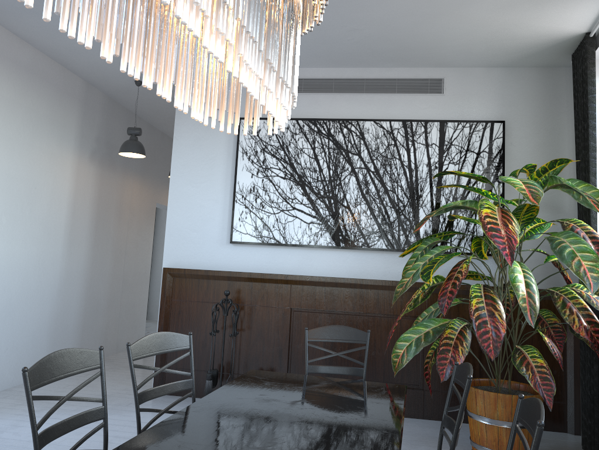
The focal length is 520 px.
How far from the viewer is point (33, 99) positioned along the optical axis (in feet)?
16.9

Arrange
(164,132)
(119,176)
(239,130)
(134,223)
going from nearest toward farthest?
(239,130)
(119,176)
(134,223)
(164,132)

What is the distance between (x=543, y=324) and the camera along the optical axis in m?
4.19

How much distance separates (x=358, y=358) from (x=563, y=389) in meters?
1.80

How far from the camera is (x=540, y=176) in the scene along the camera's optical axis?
3.67 meters

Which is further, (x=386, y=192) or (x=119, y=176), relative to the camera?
(x=119, y=176)

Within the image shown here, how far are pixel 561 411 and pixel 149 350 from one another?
382 cm

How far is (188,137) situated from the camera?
5362 mm

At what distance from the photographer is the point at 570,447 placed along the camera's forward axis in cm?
409

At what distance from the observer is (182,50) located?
133 centimetres

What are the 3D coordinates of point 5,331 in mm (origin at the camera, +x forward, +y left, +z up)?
(4877, 2766, -1200)

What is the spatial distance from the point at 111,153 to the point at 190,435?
5493mm

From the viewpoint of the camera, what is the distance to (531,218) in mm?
3549

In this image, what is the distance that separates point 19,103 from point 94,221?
184 cm

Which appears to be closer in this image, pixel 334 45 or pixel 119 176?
pixel 334 45

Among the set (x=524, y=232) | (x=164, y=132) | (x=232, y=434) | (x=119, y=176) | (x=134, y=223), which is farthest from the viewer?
(x=164, y=132)

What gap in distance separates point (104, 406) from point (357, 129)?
3.67 m

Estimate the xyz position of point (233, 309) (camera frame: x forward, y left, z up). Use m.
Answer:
(5.03, 0.64, -1.02)

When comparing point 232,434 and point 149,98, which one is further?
point 149,98

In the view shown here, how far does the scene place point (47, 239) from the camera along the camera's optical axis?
17.9 ft

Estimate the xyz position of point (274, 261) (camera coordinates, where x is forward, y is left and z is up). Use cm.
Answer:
(507, 24, -56)

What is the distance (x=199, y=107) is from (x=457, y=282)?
2412 mm

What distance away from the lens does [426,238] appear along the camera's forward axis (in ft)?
14.1
